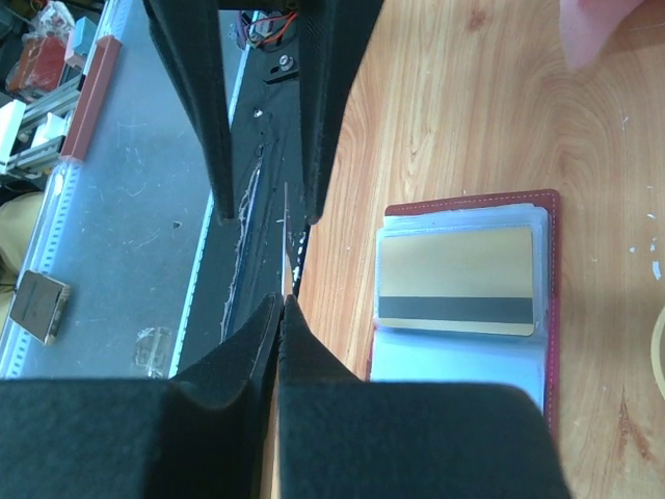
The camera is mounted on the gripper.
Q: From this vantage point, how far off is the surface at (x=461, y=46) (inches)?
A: Around 12 in.
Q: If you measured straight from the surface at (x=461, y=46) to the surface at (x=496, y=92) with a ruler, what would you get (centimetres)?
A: 5 cm or so.
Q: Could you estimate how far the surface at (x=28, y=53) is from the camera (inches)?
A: Estimated at 120 in.
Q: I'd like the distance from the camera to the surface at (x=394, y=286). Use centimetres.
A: Close to 27 cm.
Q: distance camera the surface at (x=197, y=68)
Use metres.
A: 0.11 m from the camera.
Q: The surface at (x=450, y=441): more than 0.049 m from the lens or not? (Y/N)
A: N.
